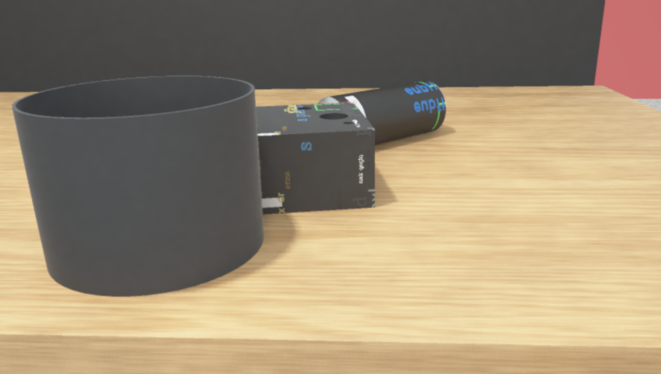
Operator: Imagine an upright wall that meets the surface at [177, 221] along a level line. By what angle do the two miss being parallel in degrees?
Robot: around 0 degrees
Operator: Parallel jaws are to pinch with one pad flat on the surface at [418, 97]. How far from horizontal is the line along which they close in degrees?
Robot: around 39 degrees
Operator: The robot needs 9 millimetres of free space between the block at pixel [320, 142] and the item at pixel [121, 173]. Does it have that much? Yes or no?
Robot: no
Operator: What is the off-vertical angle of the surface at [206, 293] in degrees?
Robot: around 90 degrees
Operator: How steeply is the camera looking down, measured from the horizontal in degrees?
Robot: around 20 degrees
